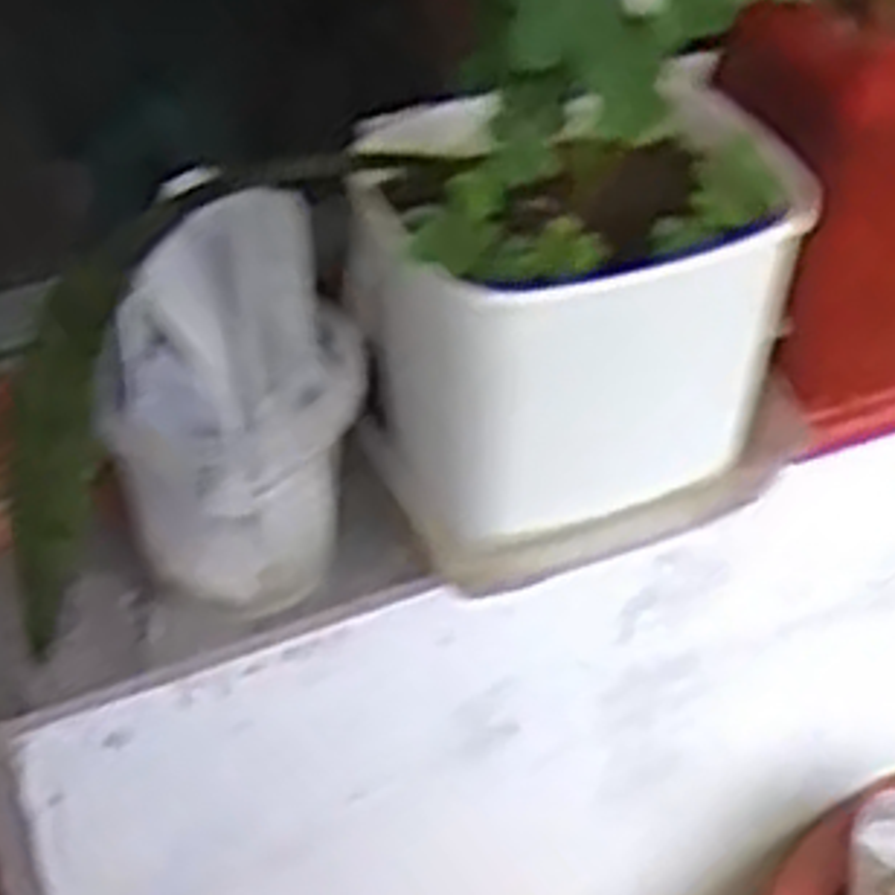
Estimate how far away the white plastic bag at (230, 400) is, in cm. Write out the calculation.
Endpoints: (276, 187), (190, 597)
True size ≈ 16.6 cm
Size in the image = √((276 − 190)² + (597 − 187)²) = 419 px
Focal length ≈ 1740 px
Distance = focal length × true size ÷ size in the image = 1740 × 16.6 ÷ 419 = 68.9 cm
